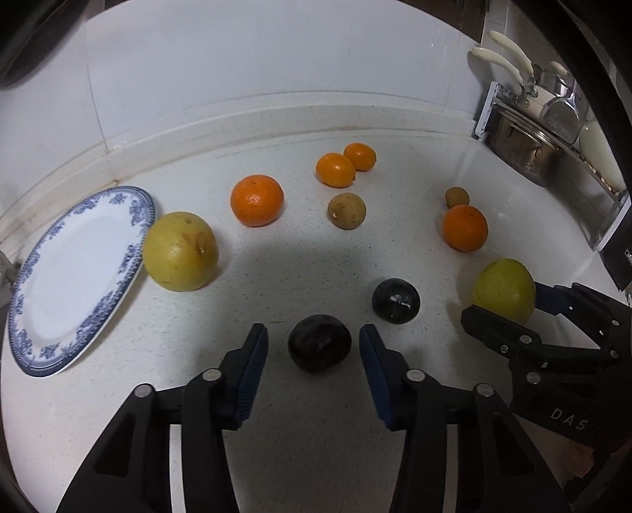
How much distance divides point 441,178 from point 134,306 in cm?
33.6

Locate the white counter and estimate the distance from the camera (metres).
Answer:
[300, 454], 0.090 metres

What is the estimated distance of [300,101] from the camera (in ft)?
0.903

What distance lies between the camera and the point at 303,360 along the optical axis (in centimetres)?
10.2

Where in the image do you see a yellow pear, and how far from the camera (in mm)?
(180, 251), 113 mm

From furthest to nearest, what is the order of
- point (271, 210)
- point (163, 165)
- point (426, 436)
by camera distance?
point (163, 165), point (271, 210), point (426, 436)

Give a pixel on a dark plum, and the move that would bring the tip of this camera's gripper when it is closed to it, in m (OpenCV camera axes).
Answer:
(319, 347), offset (0.003, 0.000, -0.027)

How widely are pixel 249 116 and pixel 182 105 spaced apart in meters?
0.090

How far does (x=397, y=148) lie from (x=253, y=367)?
0.332 meters

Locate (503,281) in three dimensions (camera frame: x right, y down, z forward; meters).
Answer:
(0.111, 0.008, 0.111)

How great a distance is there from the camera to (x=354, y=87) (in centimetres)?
28.7

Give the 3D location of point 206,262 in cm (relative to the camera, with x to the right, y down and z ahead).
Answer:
(-5.9, -0.3, 12.6)

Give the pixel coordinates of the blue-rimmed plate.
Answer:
(59, 272)

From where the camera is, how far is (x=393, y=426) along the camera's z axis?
6.3cm

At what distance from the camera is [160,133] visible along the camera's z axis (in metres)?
0.220

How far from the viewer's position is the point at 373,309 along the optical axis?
142mm

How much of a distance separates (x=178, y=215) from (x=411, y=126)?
41.6cm

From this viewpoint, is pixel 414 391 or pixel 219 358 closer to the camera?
pixel 414 391

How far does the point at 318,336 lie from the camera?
10.6 centimetres

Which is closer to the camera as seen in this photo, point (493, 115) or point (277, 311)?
point (277, 311)

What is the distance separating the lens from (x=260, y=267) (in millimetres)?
157
